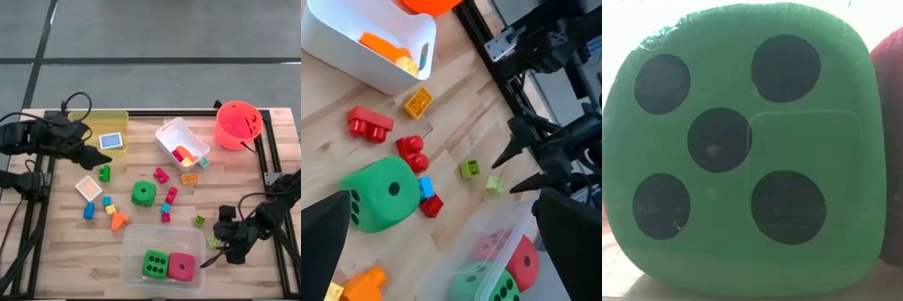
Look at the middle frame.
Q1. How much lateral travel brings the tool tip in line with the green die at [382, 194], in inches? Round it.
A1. That's 2 inches to the left.

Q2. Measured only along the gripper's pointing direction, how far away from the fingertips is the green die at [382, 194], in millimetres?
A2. Still 192 millimetres.

